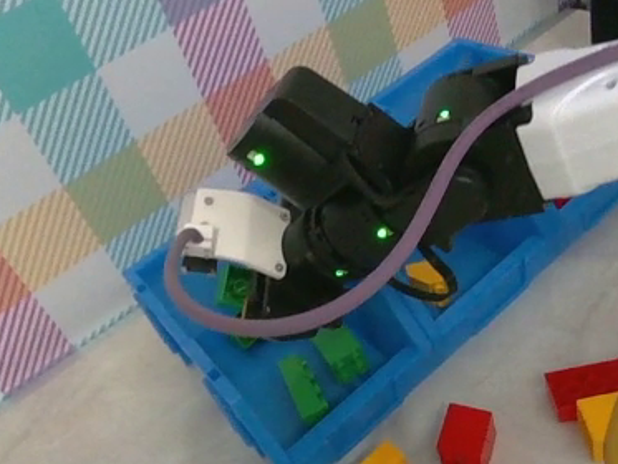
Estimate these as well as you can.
Does the tray @ (251, 423) lie on the left-hand or right-hand side of the gripper? Answer in JSON.
Answer: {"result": "left"}
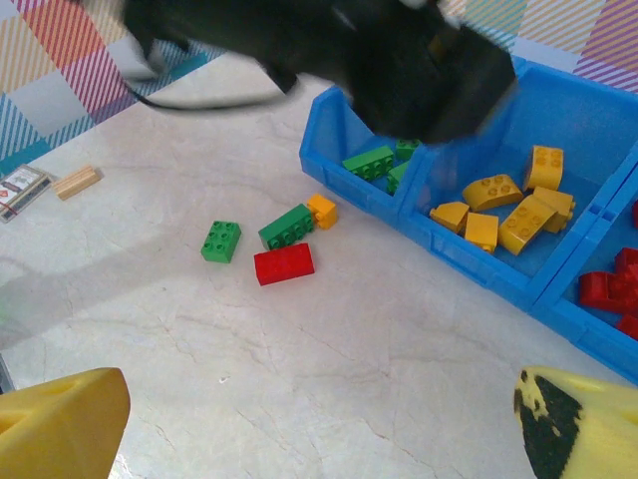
Does the long green brick @ (288, 227) lie on the left-hand or right-hand side of the gripper? Answer in JSON.
Answer: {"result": "left"}
